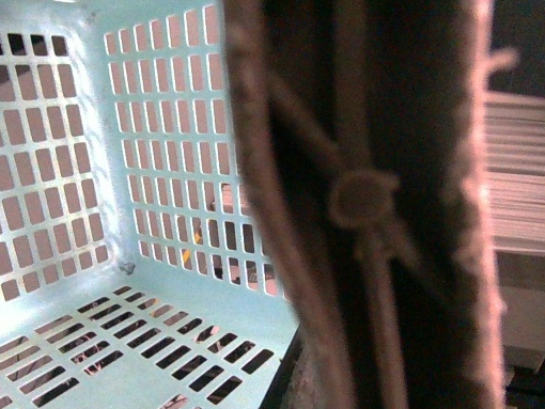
Please report the distance between the lens and the spot at (71, 399). [centimeters] Leave out the unit. 24.2
What's the camera depth reading for the spot at (29, 281)? [centimeters] Leave out the unit. 31.5
Give the depth of the spot at (115, 273) relative to the camera. [centimeters] Leave out the unit. 35.2
Depth estimate for the spot at (29, 137), please. [centimeters] Leave out the unit. 28.1
Estimate how far the spot at (100, 68) lies from the spot at (71, 399) in the physical scene. [centimeters] Leave out the unit. 21.8
